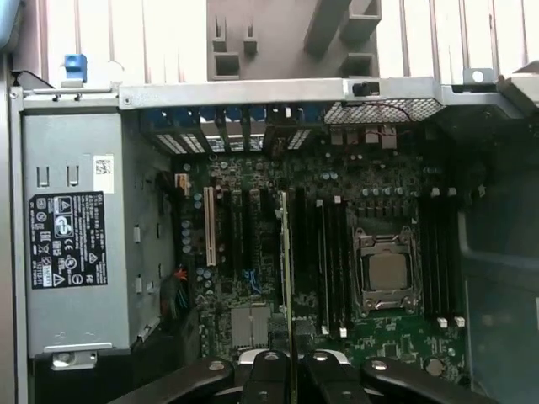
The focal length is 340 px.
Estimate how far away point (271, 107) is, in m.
0.267
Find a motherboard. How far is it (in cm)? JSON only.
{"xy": [375, 286], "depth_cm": 37.9}
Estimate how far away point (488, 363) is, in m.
0.354
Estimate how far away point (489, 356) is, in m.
0.352
